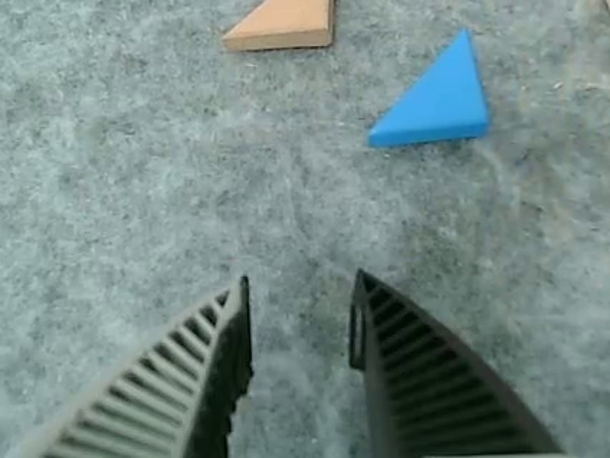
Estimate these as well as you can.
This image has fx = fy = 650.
how far is the blue triangle at x=436, y=98 from the spot at pixel x=508, y=115 in real life
I need it in centimeters. Answer in a sentence.
Answer: A straight line from the spot at pixel x=508, y=115 to the blue triangle at x=436, y=98 would be 2.3 cm long.
distance from camera to the blue triangle at x=436, y=98, in centimeters? Answer in a sentence.
Answer: By my estimate, the blue triangle at x=436, y=98 is 18.5 cm from the camera.
The spot at pixel x=514, y=280 — depth, in centimeters? Answer in a sentence.
Answer: The camera is separated from the spot at pixel x=514, y=280 by 17.2 cm.
Taking 9 cm as the threshold, is the spot at pixel x=508, y=115 beyond it from the camera?
Answer: Yes
Could you tell me how far apart the spot at pixel x=514, y=280 and the spot at pixel x=570, y=7 really are, in centimeters? Reply in plain English.
Answer: Straight-line distance, the spot at pixel x=514, y=280 to the spot at pixel x=570, y=7: 9.4 cm.
How far apart, point to point, are the spot at pixel x=7, y=208 and the spot at pixel x=235, y=189, in centimeters? Answer in a sentence.
Answer: The estimated distance from the spot at pixel x=235, y=189 to the spot at pixel x=7, y=208 is 6.8 cm.
